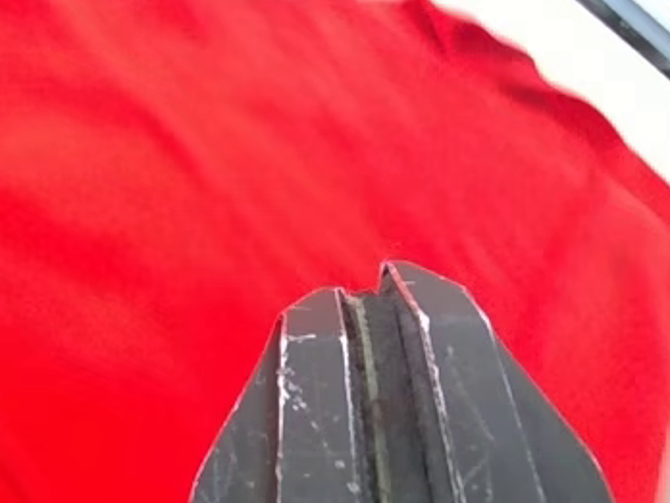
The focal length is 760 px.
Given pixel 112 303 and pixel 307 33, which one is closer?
pixel 112 303

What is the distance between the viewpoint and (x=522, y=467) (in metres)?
0.061

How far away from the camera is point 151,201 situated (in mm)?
192

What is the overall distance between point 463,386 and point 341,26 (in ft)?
1.045

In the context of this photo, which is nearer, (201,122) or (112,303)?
(112,303)

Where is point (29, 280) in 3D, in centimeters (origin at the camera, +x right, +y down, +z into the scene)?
(-6.2, 0.6, 15.2)

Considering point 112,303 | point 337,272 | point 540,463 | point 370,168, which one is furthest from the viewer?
point 370,168

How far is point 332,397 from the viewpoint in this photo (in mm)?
66

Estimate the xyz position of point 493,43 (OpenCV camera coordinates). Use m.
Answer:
(0.090, -0.118, 0.438)

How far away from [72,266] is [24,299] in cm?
1.6

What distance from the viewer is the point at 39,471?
0.127 metres

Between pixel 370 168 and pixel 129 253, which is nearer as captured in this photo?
pixel 129 253

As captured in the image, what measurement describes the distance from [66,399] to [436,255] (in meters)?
0.146

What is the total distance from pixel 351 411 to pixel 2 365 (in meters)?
0.095

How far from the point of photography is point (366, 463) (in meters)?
0.062

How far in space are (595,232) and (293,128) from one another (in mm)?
152

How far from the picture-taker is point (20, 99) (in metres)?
0.194

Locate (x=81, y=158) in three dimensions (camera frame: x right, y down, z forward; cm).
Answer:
(-6.4, -2.3, 19.0)

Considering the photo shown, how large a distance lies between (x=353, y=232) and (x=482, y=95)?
188 mm

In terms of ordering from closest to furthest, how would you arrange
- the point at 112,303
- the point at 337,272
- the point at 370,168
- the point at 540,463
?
the point at 540,463 → the point at 112,303 → the point at 337,272 → the point at 370,168

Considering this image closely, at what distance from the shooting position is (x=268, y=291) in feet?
0.636

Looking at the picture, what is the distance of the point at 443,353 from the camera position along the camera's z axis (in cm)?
6.9

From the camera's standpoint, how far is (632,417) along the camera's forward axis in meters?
0.249
